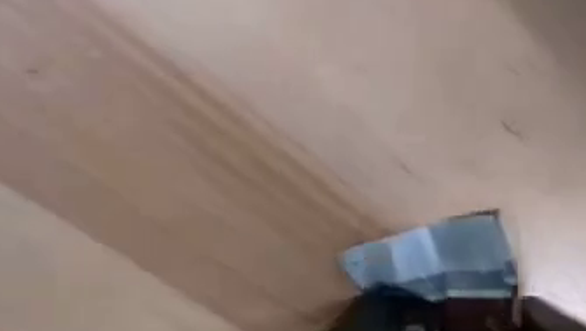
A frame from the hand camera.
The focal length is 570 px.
Query: Measure the straight-line distance from pixel x=488, y=100 to pixel x=137, y=179. [cm]
Result: around 5.0 centimetres
Query: how far away is pixel x=331, y=119 from the camera in this shot
[cm]
Result: around 8.0 centimetres
Query: Give me the depth of pixel x=546, y=137. [cm]
Result: around 7.7 centimetres
Query: what is distance of pixel x=572, y=160 to the camera
[cm]
Result: around 7.9 centimetres
Query: Taking depth into account, what's the distance between pixel x=546, y=137 and pixel x=572, y=160 in cm?
Result: around 0.6 centimetres
Query: How far off is pixel x=434, y=20 from whoever took this picture in cm?
Result: around 7.4 centimetres
